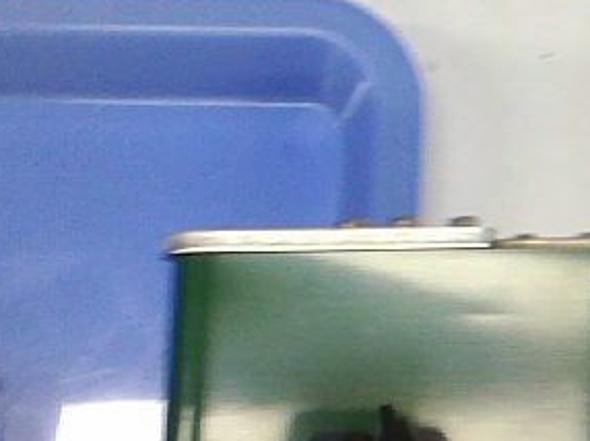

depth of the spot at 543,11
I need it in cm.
It's roughly 31.7 cm from the lens.
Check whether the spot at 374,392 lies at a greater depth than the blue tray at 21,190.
No.
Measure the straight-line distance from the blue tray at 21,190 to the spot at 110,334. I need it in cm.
It's about 5.3 cm.
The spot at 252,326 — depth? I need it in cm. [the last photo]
Looks like 23.9 cm.
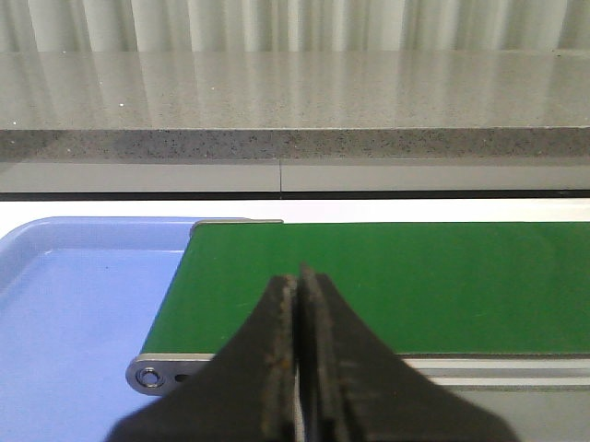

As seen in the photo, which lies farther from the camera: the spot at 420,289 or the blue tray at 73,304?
That's the blue tray at 73,304.
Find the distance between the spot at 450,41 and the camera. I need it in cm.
It's about 101.9 cm away.
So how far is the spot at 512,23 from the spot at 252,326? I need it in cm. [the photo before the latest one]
Best guess: 14.1 cm.
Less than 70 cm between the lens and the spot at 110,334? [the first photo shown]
Yes.
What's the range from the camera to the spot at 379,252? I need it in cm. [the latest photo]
It's roughly 34.4 cm from the lens.
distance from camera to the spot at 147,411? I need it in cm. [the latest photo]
I'd estimate 6.0 cm.
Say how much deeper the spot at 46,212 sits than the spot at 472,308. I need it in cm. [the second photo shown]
My estimate is 26.6 cm.
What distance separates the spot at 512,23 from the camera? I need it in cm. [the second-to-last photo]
Roughly 31.7 cm.
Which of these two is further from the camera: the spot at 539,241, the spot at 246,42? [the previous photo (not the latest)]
It's the spot at 246,42.
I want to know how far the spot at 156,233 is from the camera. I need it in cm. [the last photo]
Around 46.4 cm.
